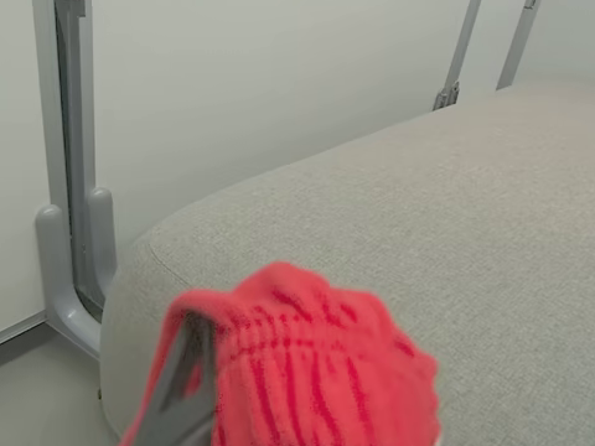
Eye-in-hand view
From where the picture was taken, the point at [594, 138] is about 846 millimeters away.
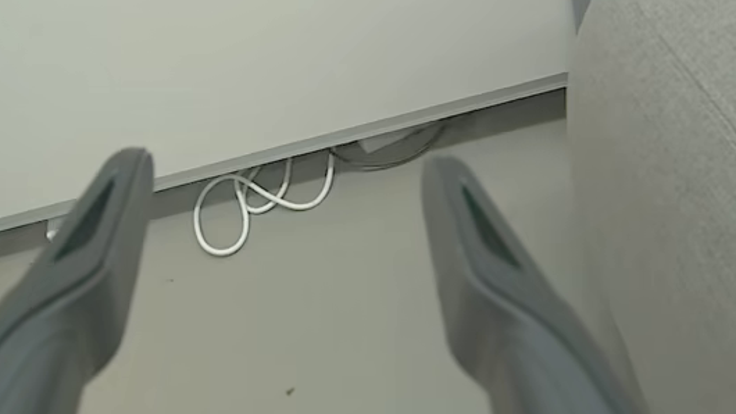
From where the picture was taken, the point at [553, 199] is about 780 millimeters away.
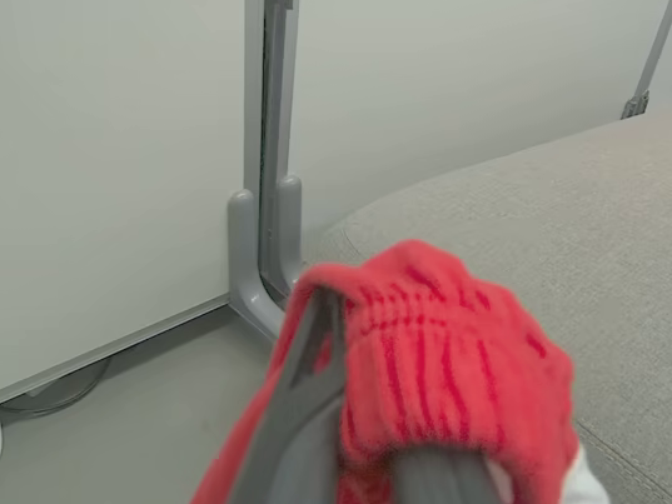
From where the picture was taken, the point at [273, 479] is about 66 millimeters away.
